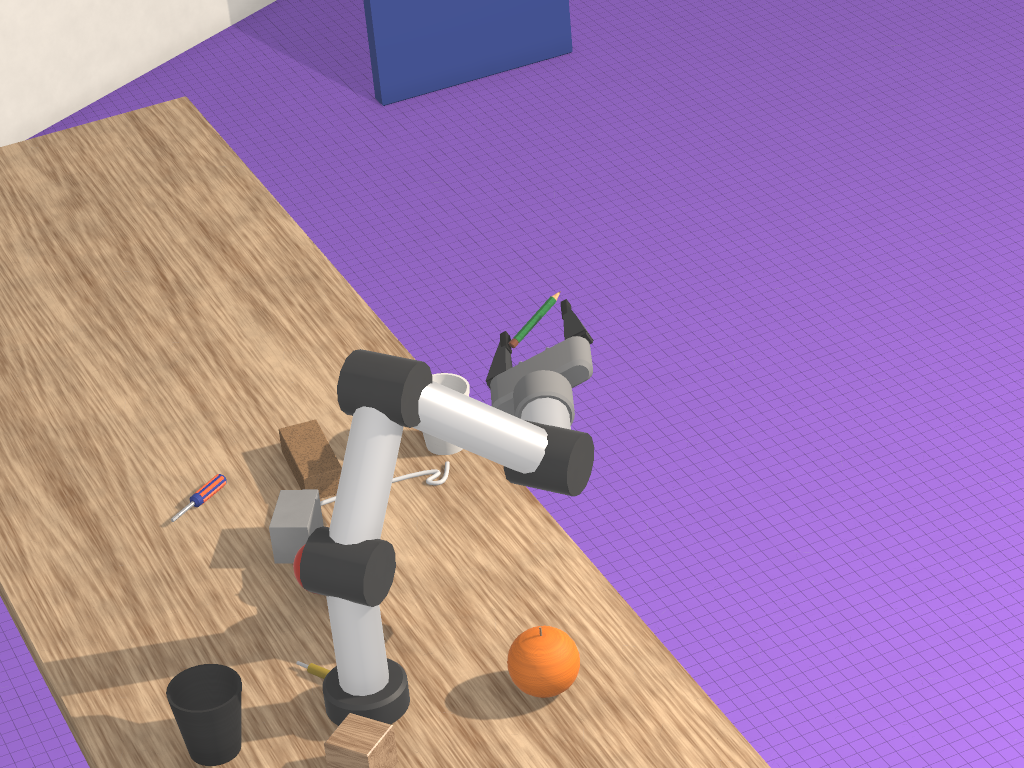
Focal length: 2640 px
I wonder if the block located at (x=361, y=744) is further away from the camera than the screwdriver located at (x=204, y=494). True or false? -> false
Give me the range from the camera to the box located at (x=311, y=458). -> 10.0 feet
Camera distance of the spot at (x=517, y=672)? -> 8.8 feet
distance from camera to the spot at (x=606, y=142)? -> 18.0 feet
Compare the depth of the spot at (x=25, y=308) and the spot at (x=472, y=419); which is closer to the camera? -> the spot at (x=472, y=419)
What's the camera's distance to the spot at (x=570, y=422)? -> 9.1 feet
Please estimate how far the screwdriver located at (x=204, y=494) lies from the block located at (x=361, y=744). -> 1.8 feet
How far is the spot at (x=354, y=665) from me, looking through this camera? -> 8.7 feet
